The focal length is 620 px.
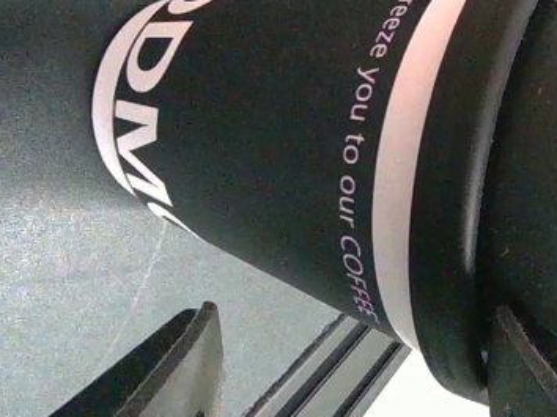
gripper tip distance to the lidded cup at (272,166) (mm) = 35
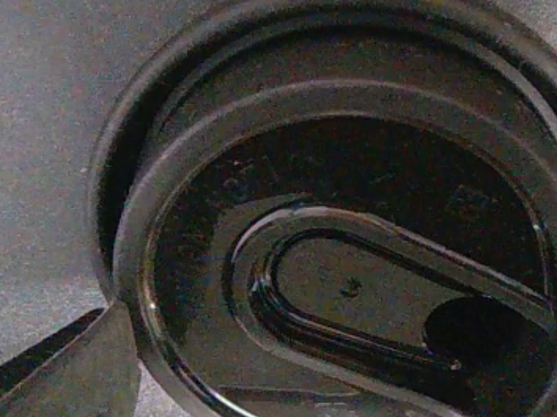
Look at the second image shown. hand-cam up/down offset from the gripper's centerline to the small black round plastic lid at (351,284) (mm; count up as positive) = 9
